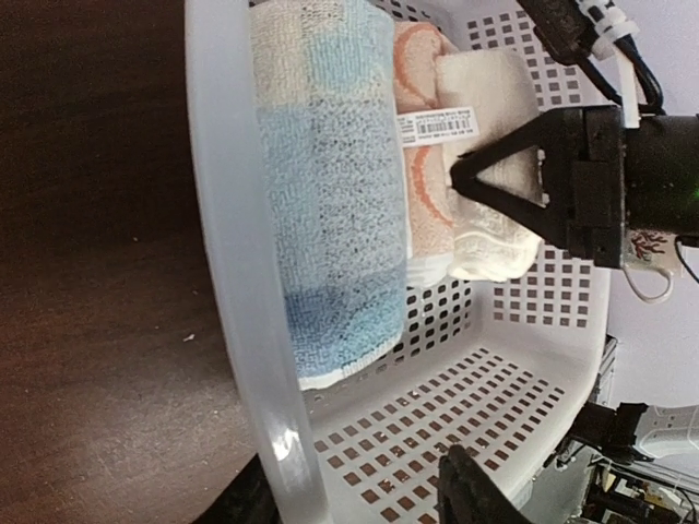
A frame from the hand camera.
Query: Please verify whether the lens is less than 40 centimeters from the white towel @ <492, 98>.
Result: Yes.
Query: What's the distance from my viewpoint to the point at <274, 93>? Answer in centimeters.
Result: Approximately 10.8 centimeters.
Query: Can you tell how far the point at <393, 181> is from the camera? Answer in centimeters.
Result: Approximately 14.1 centimeters.
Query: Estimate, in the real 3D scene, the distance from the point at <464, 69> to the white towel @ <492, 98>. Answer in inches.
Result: Approximately 0.9 inches.
